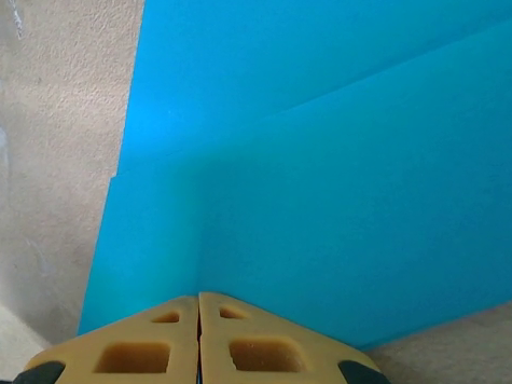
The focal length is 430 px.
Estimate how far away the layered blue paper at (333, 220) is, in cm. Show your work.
True span ≈ 3.9 cm
Edges: (290, 109), (381, 342)
Apparent span = √((381 − 290)² + (342 − 109)²) = 250 px
Distance from the camera = focal length × true span / apparent span = 430 × 3.9 / 250 = 6.7 cm
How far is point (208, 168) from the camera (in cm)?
8.0
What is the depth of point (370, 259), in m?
0.07
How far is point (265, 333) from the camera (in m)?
0.07
